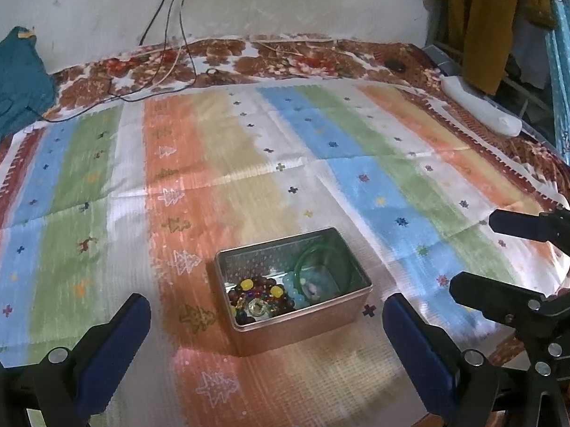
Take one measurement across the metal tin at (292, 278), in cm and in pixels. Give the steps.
Physical span ≈ 11.0 cm
Edges: (282, 238), (307, 338)
Apparent span = √((307 - 282)² + (338 - 238)²) = 103 px
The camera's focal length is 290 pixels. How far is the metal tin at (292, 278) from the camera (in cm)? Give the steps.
Depth = focal length × physical span / apparent span = 290 × 11.0 / 103 = 31.0 cm
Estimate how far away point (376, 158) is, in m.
0.549
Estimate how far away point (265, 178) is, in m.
0.477
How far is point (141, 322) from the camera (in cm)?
10.1
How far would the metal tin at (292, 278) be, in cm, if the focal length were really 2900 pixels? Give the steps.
Depth = focal length × physical span / apparent span = 2900 × 11.0 / 103 = 309.7 cm
